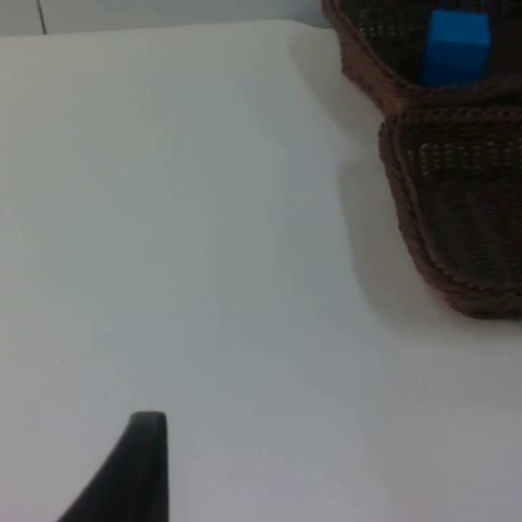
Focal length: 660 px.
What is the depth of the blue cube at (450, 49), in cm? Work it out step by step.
Real size ~ 5.3 cm
Opposite edges: (426, 47), (489, 53)
Size in the image = sqrt((489 - 426)**2 + (53 - 47)**2) = 63 px
Distance = focal length * real size / size in the image = 660 * 5.3 / 63 = 55.5 cm
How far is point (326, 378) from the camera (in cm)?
45.6
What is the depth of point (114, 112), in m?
0.655
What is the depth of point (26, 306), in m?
0.502
